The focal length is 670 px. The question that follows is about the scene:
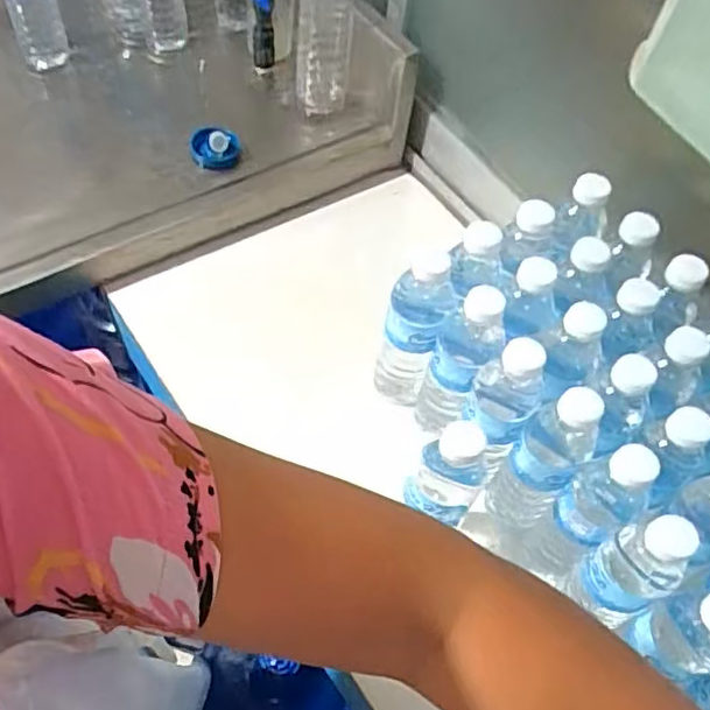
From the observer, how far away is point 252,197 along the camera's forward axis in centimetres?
82.7

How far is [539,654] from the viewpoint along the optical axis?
0.851 ft

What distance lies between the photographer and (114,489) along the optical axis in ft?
0.622

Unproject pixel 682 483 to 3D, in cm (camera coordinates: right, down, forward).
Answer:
(25.3, 11.0, 52.8)

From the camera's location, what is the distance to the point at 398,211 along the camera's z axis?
36.58 inches

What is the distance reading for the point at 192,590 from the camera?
0.202m

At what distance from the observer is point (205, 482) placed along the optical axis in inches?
8.33

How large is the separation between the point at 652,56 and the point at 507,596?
0.531 m

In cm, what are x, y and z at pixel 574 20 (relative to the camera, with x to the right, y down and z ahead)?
(27.2, -39.8, 99.4)

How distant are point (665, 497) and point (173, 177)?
2.125 ft

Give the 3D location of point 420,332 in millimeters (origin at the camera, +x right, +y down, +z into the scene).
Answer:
(54, -7, 616)

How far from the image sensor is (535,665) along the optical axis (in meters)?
0.258

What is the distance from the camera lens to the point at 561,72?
1049 mm

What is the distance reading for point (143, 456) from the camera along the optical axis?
0.201 meters

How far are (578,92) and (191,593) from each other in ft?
3.372

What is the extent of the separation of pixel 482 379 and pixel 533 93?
62.3 cm

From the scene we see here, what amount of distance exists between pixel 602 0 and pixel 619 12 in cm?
2.8
